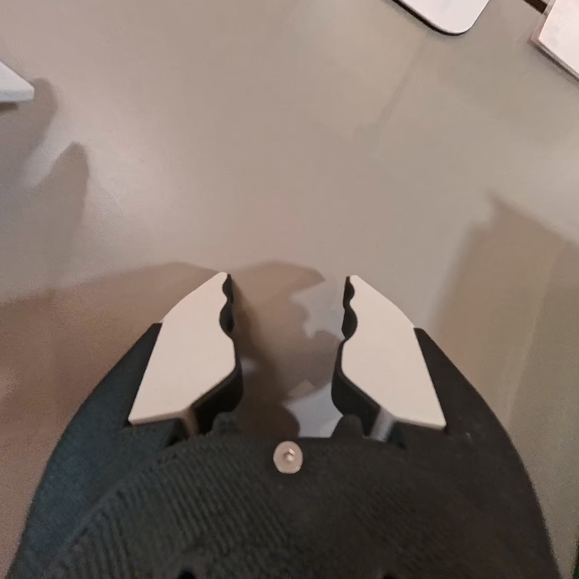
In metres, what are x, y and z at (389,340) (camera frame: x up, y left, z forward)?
(-0.018, -0.035, 0.086)

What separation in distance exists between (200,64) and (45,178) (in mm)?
127

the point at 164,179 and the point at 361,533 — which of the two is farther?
the point at 164,179

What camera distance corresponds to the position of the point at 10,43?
0.152 metres

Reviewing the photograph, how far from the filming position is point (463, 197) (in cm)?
18.8

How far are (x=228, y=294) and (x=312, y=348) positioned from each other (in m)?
0.061

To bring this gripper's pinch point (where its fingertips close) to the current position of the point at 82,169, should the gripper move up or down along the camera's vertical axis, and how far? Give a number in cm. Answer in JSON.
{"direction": "up", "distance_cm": 6.4}

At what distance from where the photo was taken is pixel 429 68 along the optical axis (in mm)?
207

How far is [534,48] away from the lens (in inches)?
9.26

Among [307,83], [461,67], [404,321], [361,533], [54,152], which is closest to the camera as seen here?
[361,533]

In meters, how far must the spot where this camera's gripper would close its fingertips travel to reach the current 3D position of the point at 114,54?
0.191

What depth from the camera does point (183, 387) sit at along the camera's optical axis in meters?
0.068

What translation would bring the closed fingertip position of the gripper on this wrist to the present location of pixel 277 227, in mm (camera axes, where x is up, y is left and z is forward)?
(33, 7, 13)

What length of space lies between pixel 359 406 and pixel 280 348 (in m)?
0.079

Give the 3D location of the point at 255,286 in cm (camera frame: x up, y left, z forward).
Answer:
(0.2, 2.1, 14.9)

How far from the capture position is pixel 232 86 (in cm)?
17.3

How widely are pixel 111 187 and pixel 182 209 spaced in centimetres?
4.3

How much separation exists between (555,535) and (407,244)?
0.200 metres

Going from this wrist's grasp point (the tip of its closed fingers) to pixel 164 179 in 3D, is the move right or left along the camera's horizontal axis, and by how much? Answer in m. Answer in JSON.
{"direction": "left", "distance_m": 0.078}

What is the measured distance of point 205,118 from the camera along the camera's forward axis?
0.540ft

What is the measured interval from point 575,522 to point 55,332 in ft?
1.073

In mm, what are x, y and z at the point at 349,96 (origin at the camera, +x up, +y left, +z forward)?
(149, -46, 188)

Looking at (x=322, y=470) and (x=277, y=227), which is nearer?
(x=322, y=470)

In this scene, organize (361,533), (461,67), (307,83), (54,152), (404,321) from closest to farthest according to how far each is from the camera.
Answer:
(361,533) → (404,321) → (54,152) → (307,83) → (461,67)

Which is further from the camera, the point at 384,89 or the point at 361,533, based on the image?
the point at 384,89

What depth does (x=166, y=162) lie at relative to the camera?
15.5 centimetres

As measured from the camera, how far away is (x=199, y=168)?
0.157 meters
